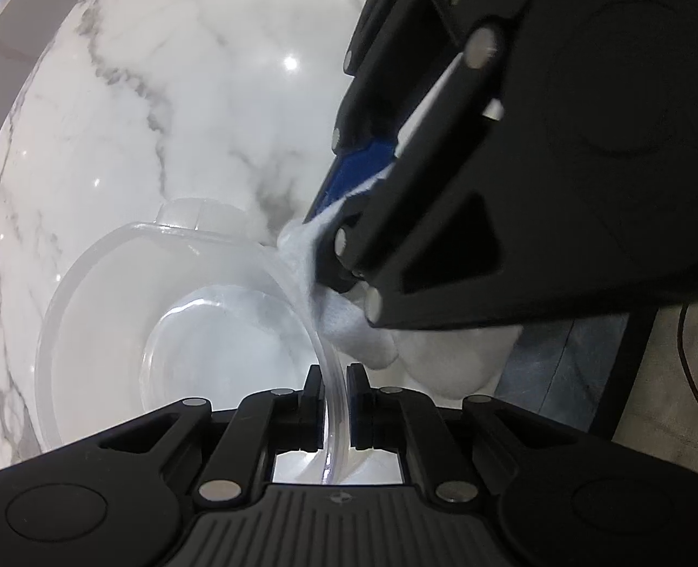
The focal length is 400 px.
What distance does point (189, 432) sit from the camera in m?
0.080

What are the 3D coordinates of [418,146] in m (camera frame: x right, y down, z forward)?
(0.013, -0.024, 0.068)

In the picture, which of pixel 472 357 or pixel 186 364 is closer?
pixel 472 357

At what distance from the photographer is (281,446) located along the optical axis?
0.106 meters

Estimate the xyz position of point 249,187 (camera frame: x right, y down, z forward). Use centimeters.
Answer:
(-6.2, -6.0, 24.2)

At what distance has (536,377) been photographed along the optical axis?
193 mm

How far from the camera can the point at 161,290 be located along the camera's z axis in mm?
214

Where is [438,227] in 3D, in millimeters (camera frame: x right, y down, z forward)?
(14, -9, 61)

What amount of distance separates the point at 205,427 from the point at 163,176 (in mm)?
223

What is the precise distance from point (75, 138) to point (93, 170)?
0.191 feet

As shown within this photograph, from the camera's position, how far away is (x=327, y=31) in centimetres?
25.0

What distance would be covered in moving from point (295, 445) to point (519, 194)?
0.303ft

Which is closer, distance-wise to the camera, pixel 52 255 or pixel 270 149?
pixel 270 149

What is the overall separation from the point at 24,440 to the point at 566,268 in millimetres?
415

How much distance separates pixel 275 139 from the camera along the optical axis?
243 millimetres

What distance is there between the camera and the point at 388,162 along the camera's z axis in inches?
4.51

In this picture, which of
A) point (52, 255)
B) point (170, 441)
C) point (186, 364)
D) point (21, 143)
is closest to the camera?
point (170, 441)

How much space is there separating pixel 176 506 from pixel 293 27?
30.7 centimetres

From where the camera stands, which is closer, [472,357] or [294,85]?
[472,357]

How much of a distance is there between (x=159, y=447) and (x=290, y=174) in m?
0.194

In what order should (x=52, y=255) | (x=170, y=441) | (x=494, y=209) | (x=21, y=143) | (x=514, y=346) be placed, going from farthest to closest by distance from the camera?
1. (x=21, y=143)
2. (x=52, y=255)
3. (x=514, y=346)
4. (x=170, y=441)
5. (x=494, y=209)

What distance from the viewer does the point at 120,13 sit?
315mm

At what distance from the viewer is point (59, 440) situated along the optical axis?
0.175m
